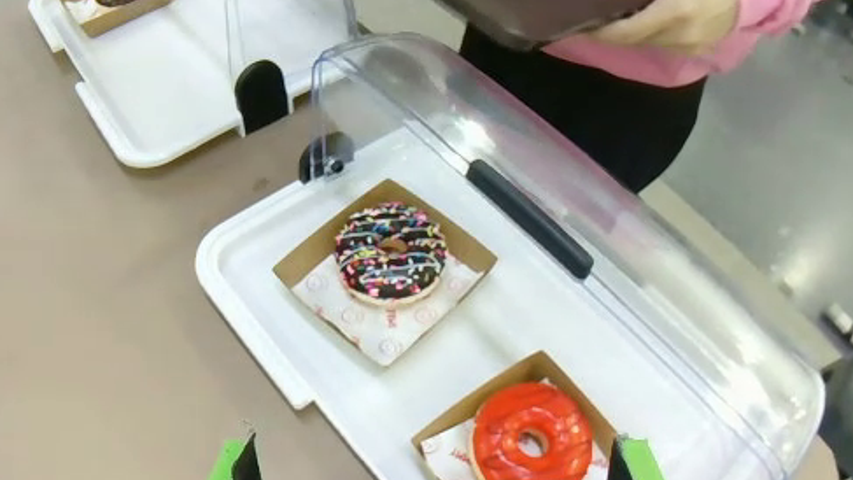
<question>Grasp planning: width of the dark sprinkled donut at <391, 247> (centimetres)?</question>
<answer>9 centimetres</answer>
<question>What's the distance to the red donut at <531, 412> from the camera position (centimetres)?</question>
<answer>45 centimetres</answer>
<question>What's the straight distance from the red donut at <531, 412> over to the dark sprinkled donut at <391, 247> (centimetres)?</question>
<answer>18 centimetres</answer>
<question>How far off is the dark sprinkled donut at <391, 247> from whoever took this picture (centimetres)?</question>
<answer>52 centimetres</answer>
